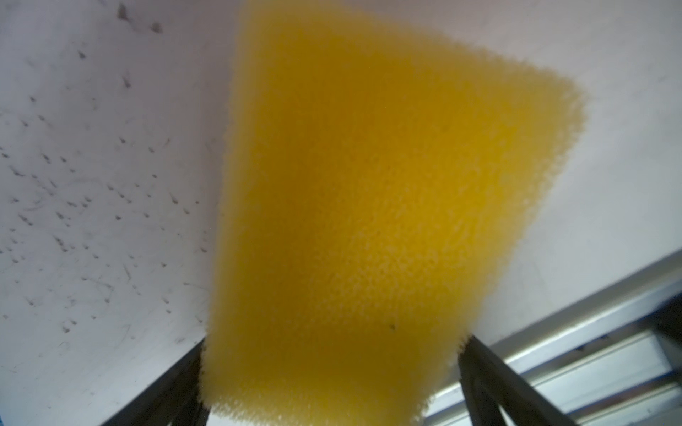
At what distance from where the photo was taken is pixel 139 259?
94 mm

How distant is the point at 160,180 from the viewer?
0.083 m

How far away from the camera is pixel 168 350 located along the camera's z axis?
4.22 inches

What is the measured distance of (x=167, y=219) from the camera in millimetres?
87

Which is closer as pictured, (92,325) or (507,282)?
(507,282)

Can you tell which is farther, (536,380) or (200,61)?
(536,380)

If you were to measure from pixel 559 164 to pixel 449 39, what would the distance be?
4.8 centimetres

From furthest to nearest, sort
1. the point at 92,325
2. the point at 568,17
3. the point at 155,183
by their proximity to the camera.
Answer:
the point at 92,325, the point at 155,183, the point at 568,17

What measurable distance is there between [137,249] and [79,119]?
0.045 meters

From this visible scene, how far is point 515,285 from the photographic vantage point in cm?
8.5

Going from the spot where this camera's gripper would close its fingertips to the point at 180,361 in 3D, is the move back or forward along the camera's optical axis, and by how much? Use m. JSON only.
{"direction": "back", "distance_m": 0.018}

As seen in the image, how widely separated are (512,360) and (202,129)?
0.458 ft

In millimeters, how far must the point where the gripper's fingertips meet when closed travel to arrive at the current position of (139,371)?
97

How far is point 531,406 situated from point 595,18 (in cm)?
9.5

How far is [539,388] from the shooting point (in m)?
0.099

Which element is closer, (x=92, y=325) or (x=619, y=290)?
(x=619, y=290)

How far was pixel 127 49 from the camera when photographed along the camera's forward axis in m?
0.072

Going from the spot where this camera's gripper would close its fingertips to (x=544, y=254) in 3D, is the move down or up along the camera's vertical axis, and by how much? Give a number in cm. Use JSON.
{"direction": "up", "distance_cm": 3.6}

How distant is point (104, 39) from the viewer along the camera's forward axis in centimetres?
7.1

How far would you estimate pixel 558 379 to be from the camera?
9.7 centimetres

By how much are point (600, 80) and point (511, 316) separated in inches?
2.95

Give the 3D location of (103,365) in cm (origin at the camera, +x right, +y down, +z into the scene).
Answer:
(-11.2, 6.9, 11.3)

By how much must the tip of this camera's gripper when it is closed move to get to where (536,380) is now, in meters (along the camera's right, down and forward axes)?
(0.081, 0.015, 0.004)

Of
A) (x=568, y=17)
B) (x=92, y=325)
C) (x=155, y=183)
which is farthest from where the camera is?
(x=92, y=325)

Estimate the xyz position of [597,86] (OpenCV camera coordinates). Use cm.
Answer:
(7.0, -3.2, 6.6)

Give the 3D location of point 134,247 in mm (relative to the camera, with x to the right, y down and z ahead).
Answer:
(-79, 14, 92)

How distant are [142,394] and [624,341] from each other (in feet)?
0.534
